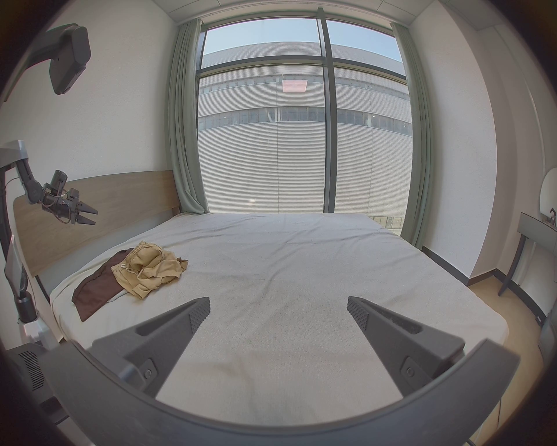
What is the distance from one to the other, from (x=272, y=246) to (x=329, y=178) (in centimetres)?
96.1

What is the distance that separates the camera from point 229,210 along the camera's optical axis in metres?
1.60

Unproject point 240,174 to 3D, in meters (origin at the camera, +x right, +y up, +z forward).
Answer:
(-0.380, 0.505, 1.490)

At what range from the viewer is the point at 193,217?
1336 millimetres

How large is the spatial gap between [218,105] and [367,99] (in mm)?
1552

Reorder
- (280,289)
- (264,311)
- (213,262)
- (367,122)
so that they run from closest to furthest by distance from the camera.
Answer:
(264,311), (280,289), (213,262), (367,122)

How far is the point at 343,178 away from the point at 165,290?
5.134 ft

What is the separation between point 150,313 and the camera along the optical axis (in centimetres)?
33.4

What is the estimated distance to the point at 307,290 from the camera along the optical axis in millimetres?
469

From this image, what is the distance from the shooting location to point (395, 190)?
1.35 metres

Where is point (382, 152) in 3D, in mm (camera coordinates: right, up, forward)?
(1073, 721, 1256)

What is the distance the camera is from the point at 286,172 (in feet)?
4.88

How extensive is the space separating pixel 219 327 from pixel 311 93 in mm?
1919

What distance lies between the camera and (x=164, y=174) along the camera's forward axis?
4.046 ft

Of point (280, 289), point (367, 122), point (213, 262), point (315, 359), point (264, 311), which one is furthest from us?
point (367, 122)

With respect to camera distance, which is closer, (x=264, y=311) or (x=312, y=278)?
(x=264, y=311)

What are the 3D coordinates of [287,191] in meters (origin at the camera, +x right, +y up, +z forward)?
(0.097, 0.330, 1.542)

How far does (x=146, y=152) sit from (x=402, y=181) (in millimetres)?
2575

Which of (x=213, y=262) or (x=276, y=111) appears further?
(x=276, y=111)

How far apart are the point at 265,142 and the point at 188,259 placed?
4.190ft

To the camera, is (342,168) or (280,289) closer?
(280,289)

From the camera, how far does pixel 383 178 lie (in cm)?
133.0

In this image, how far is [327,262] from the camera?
0.62 meters
